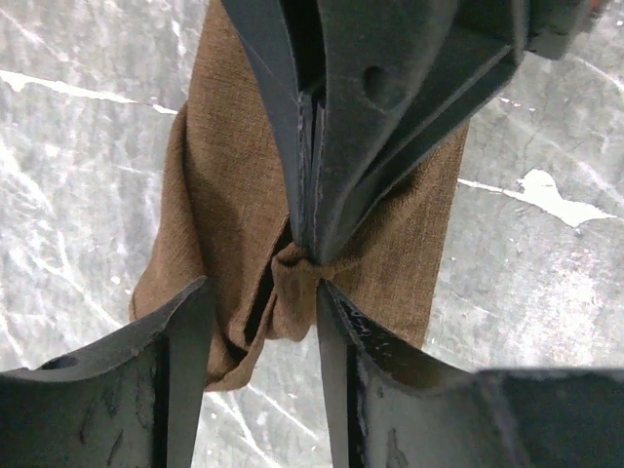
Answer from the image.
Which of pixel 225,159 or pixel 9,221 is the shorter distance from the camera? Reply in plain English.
Of pixel 225,159 and pixel 9,221, nearest the camera position is pixel 225,159.
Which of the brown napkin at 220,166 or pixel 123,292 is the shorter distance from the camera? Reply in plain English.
Of the brown napkin at 220,166 and pixel 123,292, nearest the camera position is the brown napkin at 220,166.
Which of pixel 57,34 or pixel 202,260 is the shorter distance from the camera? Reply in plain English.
Of pixel 57,34 and pixel 202,260, nearest the camera position is pixel 202,260.
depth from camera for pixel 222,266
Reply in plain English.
From the lens, pixel 222,266 is about 0.19 m away.
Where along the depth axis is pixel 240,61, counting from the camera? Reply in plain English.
Pixel 240,61 has a depth from the camera of 0.19 m.
